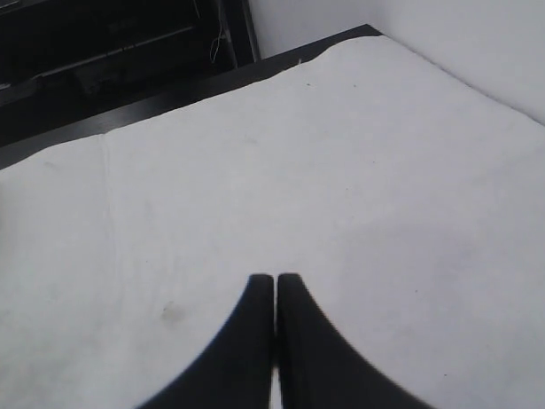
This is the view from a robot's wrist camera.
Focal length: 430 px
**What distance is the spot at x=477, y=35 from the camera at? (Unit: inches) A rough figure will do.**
16

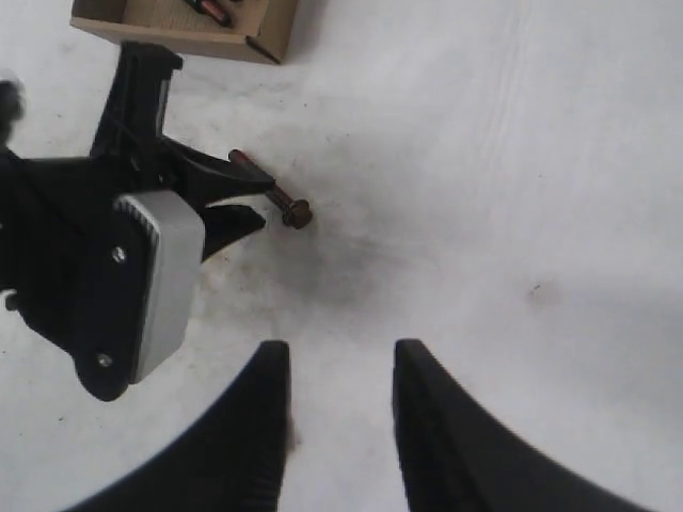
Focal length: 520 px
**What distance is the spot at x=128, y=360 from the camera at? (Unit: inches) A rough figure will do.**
7

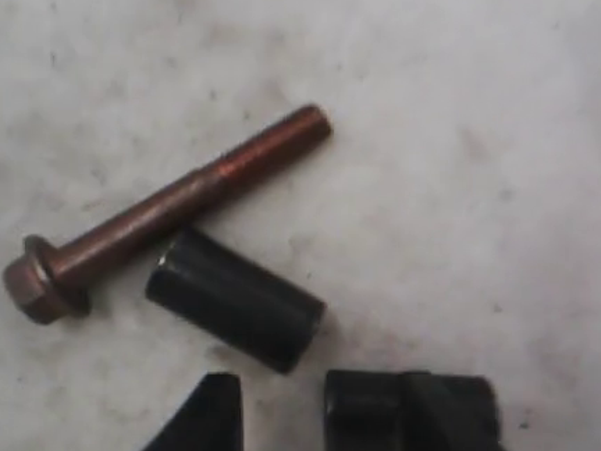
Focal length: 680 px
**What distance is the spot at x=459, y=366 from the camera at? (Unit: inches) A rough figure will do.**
6

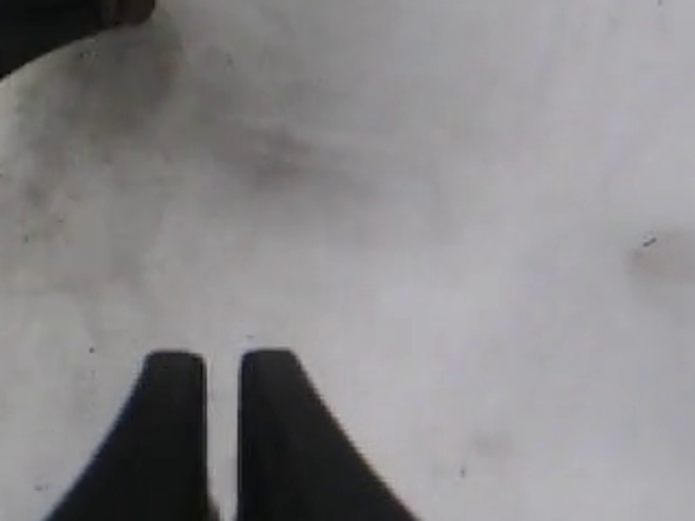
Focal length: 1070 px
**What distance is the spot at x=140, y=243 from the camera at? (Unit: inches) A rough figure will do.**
12

